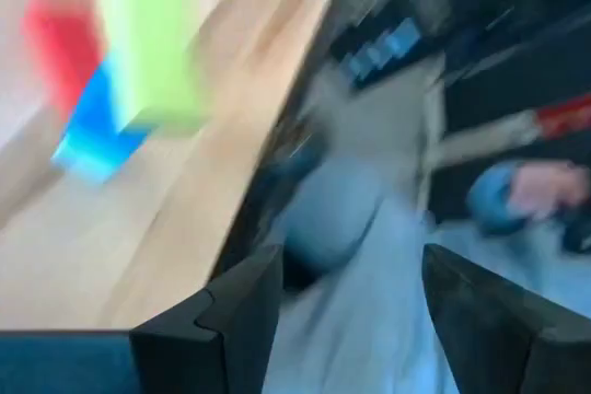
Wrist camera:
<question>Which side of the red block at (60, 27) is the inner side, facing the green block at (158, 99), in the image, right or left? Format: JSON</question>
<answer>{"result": "right"}</answer>
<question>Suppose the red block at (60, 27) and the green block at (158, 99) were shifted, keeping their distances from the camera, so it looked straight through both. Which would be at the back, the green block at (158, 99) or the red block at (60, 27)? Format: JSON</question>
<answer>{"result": "the red block"}</answer>
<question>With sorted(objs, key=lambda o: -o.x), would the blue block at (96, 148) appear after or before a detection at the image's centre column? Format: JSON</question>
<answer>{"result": "after"}</answer>
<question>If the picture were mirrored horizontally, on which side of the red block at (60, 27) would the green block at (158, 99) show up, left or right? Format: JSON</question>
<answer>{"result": "left"}</answer>
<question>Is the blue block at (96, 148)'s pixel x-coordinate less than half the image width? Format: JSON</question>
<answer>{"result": "yes"}</answer>
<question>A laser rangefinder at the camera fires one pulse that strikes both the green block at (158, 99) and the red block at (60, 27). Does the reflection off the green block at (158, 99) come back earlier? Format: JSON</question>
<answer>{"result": "yes"}</answer>
